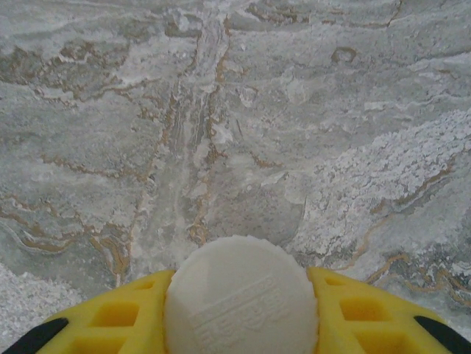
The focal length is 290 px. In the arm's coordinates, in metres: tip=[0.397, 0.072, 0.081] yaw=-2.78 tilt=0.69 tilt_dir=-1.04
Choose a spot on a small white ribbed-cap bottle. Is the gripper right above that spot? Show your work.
Small white ribbed-cap bottle: pixel (241, 284)
Going straight down, the gripper lands at: (239, 286)
Offset right in the picture ~ 0.003 m
Offset up in the picture ~ 0.003 m
Picture right, in the arm's axes = (cos(yaw), sin(yaw)) = (cos(-2.78), sin(-2.78)) = (-0.935, -0.354)
Picture up, in the arm's axes = (-sin(yaw), cos(yaw)) = (0.354, -0.935)
Move = offset right * picture right + offset up * picture up = 0.003 * (-0.935, -0.354) + 0.003 * (0.354, -0.935) = (-0.002, -0.004) m
Target = tip + move = (0.397, 0.072) + (-0.002, -0.004) = (0.395, 0.068) m
Length of the move = sqrt((-0.002)**2 + (-0.004)**2) = 0.004 m
Lined up (within 0.02 m)? 0.004 < 0.02, so yes
